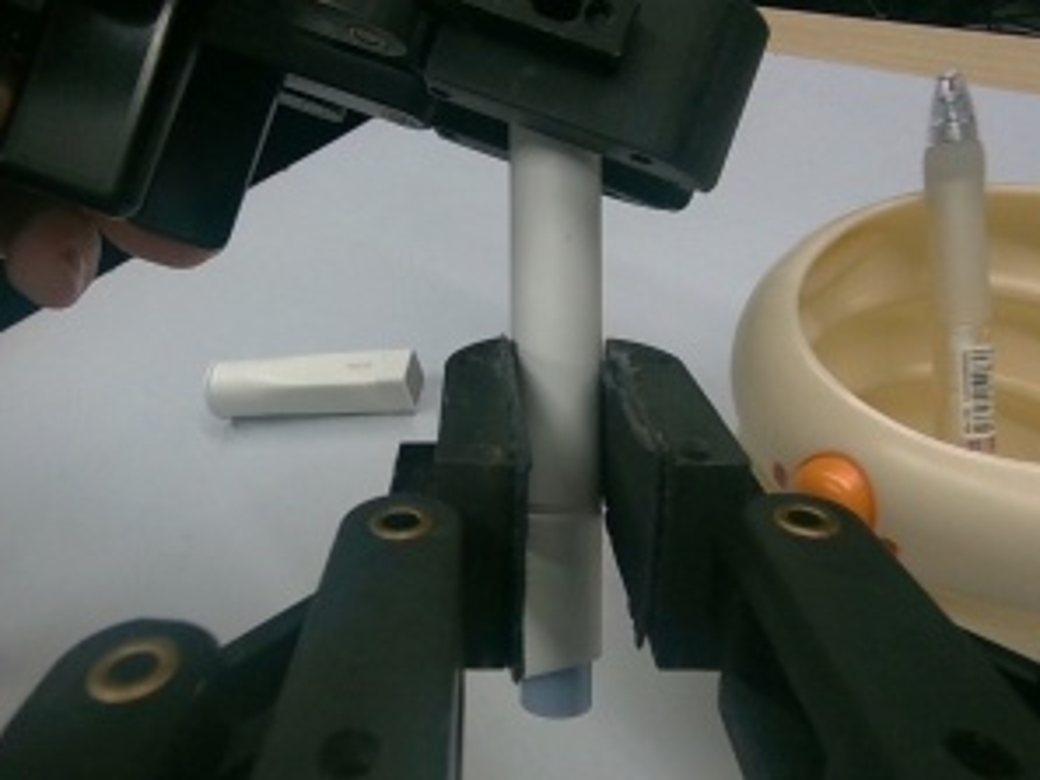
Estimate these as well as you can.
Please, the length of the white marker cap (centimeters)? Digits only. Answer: 8.9
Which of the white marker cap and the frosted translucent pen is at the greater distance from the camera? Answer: white marker cap
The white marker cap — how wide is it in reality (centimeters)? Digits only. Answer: 2.4
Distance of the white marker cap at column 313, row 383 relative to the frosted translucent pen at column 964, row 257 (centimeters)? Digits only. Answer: 22.4
